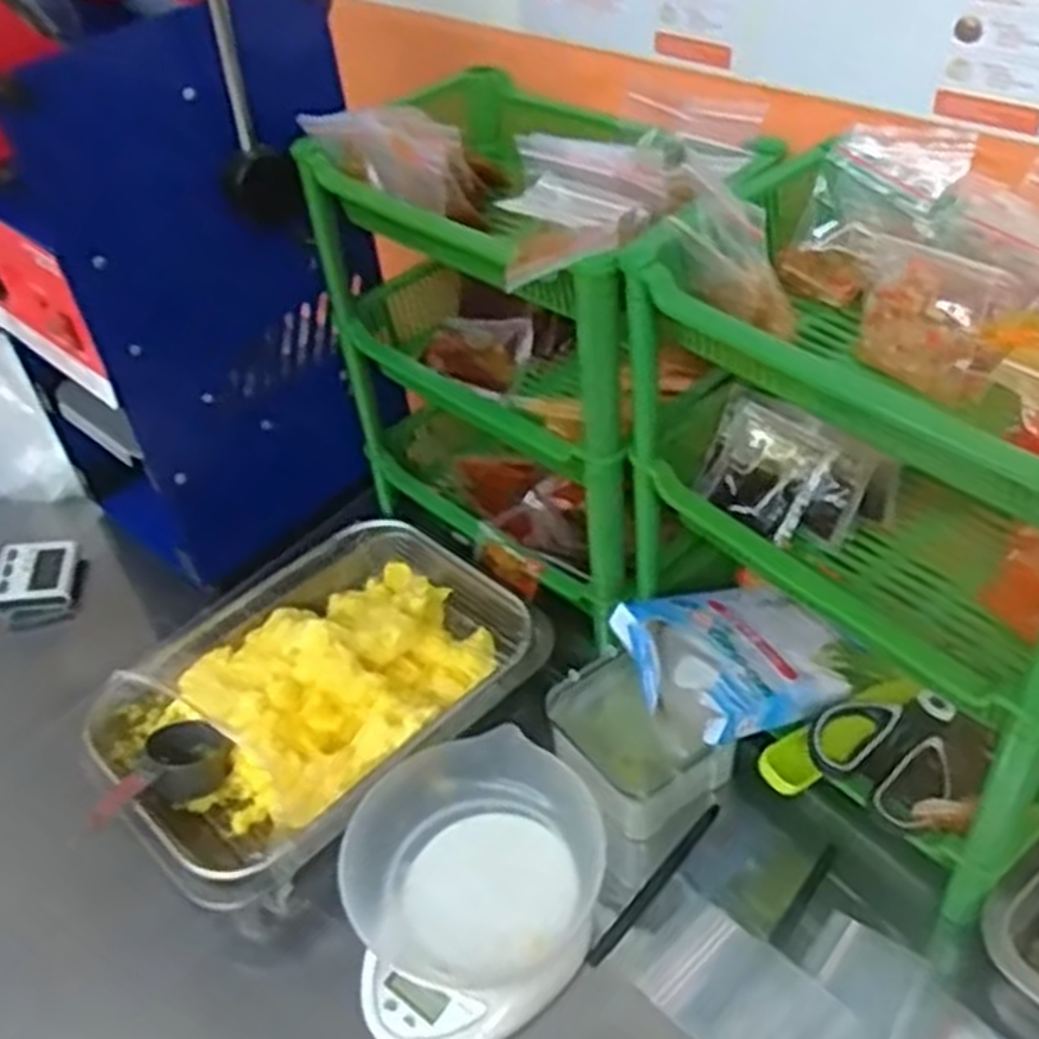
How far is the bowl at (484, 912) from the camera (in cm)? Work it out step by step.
Edge pixels: (338, 855), (606, 855)
Real size ≈ 16.8 cm
Size in pixels = 606 - 338 = 268 px
Focal length ≈ 1050 px
Distance = focal length · real size / size in pixels = 1050 · 16.8 / 268 = 65.8 cm
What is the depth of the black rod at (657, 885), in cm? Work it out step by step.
Edge pixels: (719, 807), (589, 964)
Real size ≈ 13.3 cm
Size in pixels = √((719 - 589)² + (964 - 807)²) = 204 px
Distance = focal length · real size / size in pixels = 1050 · 13.3 / 204 = 68.5 cm
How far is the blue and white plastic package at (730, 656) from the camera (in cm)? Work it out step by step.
Edge pixels: (612, 632), (841, 634)
Real size ≈ 15.6 cm
Size in pixels = √((841 - 612)² + (634 - 632)²) = 229 px
Distance = focal length · real size / size in pixels = 1050 · 15.6 / 229 = 71.5 cm
